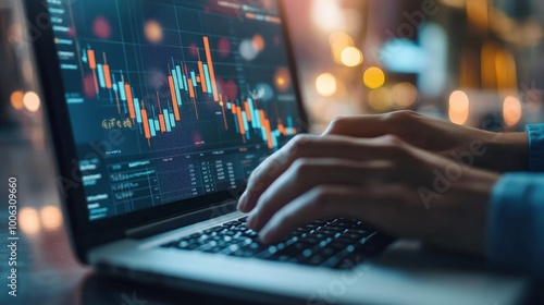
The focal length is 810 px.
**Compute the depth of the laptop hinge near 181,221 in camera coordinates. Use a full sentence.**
The depth of the laptop hinge near 181,221 is 727 mm.

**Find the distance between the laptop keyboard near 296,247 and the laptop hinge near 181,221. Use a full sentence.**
A string stretched from the laptop keyboard near 296,247 to the laptop hinge near 181,221 would measure 145 mm.

